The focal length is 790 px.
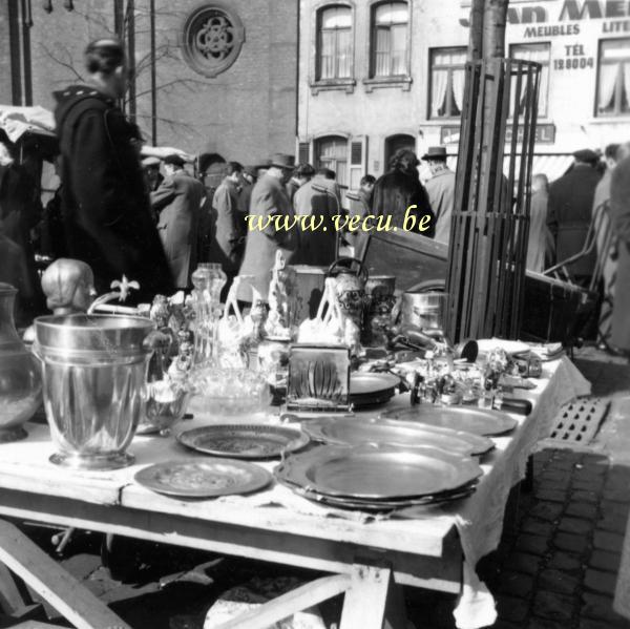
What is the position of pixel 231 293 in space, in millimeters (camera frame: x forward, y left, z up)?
(2889, 305, 77)

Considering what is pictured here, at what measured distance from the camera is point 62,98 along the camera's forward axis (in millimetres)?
2912

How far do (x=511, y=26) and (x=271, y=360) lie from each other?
15.4m

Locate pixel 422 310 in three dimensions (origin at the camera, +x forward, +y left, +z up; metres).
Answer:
(3.51, -0.48, 0.02)

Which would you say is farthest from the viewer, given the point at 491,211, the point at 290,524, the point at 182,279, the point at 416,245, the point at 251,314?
the point at 182,279

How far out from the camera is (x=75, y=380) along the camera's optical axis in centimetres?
153

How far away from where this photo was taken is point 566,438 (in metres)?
4.93

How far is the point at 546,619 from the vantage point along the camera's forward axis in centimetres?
268

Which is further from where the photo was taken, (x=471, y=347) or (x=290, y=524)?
(x=471, y=347)

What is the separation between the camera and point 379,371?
2.68 meters

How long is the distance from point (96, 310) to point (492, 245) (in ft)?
9.84

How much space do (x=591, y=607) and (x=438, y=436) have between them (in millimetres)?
1383

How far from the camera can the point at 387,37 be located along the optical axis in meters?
17.6

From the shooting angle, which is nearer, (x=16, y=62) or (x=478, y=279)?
(x=478, y=279)

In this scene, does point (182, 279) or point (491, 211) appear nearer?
point (491, 211)

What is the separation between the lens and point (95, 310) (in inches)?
84.7

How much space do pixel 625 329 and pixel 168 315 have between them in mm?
1260

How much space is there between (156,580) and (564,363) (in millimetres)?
1805

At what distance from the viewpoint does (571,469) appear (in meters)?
4.32

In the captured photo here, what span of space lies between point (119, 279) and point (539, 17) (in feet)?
43.3

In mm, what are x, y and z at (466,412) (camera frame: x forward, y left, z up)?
(2115, -406, -261)

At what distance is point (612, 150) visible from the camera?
2.23 meters

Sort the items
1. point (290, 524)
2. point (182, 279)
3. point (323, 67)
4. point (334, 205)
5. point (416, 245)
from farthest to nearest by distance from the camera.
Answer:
1. point (323, 67)
2. point (334, 205)
3. point (182, 279)
4. point (416, 245)
5. point (290, 524)
